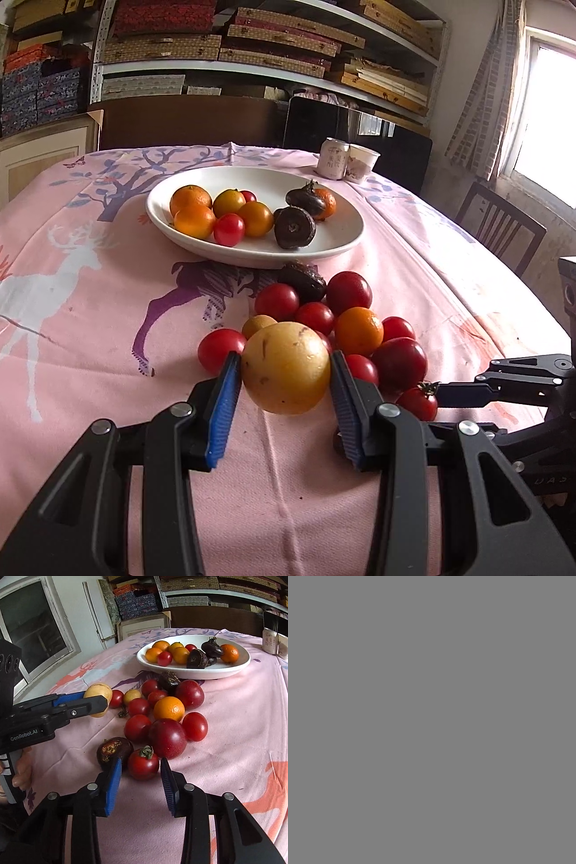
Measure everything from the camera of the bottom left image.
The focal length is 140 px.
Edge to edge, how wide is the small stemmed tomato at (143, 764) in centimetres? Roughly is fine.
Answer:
3 centimetres.
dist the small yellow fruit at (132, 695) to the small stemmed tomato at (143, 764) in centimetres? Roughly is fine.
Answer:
11 centimetres.
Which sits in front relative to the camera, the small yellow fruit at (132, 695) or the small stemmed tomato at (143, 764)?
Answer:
The small stemmed tomato.
